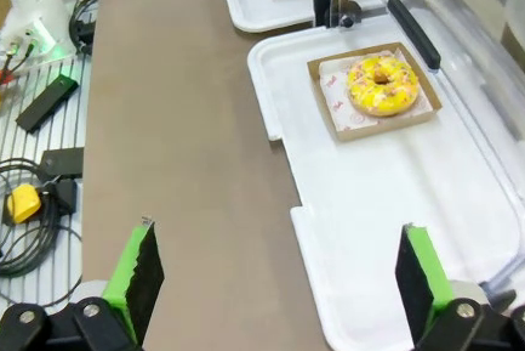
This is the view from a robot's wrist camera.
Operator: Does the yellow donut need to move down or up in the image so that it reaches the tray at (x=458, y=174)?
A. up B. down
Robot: B. down
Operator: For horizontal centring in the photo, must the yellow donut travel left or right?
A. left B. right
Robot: A. left
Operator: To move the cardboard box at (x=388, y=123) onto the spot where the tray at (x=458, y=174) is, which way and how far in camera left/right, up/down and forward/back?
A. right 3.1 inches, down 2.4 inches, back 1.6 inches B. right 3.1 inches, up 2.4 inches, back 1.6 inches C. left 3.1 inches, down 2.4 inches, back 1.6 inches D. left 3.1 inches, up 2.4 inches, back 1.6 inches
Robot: A. right 3.1 inches, down 2.4 inches, back 1.6 inches
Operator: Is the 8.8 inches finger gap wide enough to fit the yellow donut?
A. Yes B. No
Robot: A. Yes
